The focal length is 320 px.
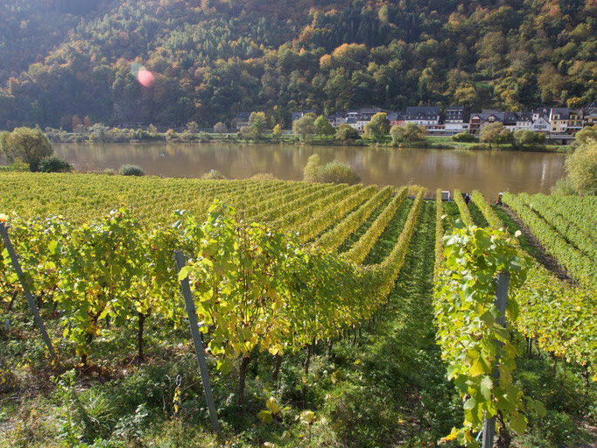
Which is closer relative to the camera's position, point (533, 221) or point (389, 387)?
point (389, 387)

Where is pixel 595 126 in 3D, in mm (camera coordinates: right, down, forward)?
(54181, -17794, 58562)

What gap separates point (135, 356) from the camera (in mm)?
5195

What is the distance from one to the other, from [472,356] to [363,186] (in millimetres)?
35307

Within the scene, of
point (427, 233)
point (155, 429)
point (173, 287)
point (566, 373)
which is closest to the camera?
point (155, 429)

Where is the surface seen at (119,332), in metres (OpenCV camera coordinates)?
(-3.28, 1.99, 5.88)

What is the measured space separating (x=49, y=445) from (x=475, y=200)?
31.0 metres

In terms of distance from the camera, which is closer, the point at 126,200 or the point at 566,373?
the point at 566,373

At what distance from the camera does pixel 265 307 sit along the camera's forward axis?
169 inches

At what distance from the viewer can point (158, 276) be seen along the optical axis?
15.8ft

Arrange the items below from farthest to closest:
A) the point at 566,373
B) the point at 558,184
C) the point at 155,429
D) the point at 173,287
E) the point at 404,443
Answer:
the point at 558,184 → the point at 566,373 → the point at 173,287 → the point at 404,443 → the point at 155,429

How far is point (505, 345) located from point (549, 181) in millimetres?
48428

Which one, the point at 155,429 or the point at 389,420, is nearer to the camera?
the point at 155,429

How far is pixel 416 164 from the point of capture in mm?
52812

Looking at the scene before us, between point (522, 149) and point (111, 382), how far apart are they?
78507 mm

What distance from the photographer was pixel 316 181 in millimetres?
37656

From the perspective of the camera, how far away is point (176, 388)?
4.12m

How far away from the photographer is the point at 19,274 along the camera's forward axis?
441 cm

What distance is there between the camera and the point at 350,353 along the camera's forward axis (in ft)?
21.6

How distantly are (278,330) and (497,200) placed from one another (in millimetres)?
33686

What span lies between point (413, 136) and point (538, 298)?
72.5m

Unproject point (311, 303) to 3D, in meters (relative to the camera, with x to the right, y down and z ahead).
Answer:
(0.20, 1.24, 5.01)

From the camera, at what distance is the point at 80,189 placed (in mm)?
26203
